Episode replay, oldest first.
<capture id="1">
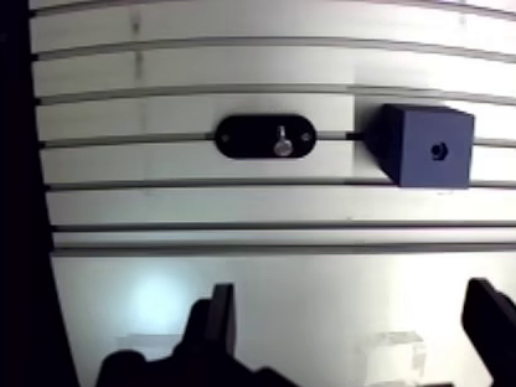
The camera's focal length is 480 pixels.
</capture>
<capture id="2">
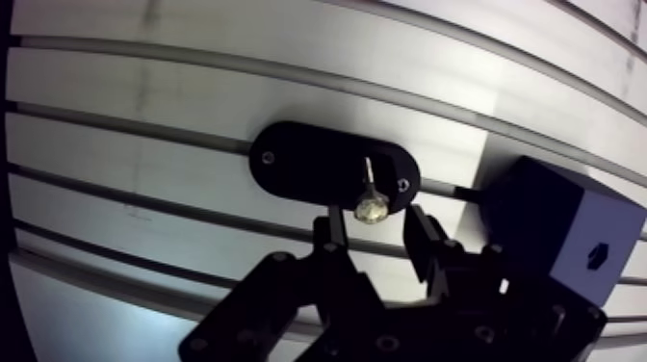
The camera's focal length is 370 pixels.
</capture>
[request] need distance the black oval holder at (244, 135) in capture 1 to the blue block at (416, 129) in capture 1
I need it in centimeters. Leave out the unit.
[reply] 17.1
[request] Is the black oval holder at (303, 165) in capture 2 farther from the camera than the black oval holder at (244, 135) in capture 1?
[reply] no
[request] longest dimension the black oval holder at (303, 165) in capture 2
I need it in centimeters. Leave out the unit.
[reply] 10.5
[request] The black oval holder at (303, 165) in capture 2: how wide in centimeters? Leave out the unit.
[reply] 4.4
